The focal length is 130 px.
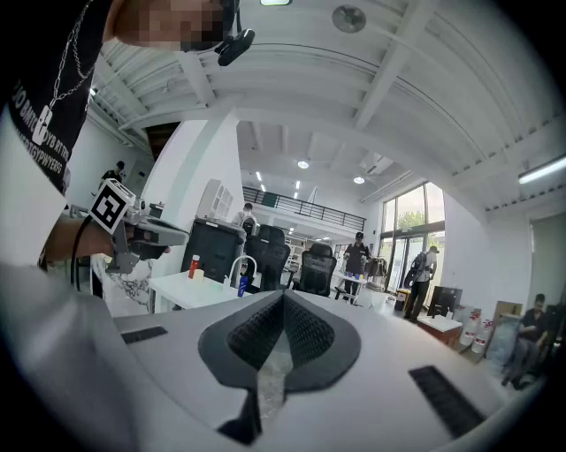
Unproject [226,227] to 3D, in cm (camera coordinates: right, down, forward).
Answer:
(-58.9, 2.9, 130.5)

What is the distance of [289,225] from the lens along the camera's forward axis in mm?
7197

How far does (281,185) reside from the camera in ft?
23.00

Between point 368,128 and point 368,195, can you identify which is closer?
point 368,128

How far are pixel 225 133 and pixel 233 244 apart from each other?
4.166ft

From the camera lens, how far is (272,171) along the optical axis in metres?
6.58

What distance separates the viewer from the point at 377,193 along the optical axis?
18.484ft

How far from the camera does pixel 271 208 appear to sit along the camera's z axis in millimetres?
6804

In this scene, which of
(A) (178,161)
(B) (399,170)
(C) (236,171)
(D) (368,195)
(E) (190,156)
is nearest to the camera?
(E) (190,156)

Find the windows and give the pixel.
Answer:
[411, 213]

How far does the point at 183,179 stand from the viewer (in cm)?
103.6

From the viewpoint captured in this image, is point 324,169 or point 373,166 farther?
point 324,169

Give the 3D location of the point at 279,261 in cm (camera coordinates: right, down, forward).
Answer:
(-4.4, 38.5, 134.1)

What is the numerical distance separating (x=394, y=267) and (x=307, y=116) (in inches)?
233.62

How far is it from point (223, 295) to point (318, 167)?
7257 millimetres

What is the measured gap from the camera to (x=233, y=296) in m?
0.97

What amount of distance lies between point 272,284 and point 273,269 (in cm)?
17.3

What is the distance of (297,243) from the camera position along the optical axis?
7232 mm
